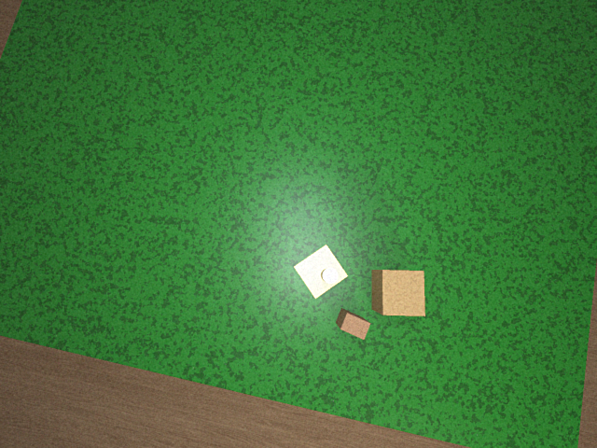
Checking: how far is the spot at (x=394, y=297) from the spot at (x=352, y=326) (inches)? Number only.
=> 3.3
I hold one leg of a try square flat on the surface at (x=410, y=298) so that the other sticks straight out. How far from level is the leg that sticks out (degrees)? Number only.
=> 90
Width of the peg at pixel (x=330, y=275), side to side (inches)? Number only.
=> 1.0
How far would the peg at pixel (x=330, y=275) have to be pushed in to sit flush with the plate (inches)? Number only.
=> 2.3
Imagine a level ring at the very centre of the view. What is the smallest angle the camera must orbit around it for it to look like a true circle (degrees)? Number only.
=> 8
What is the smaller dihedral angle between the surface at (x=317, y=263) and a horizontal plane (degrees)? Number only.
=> 0
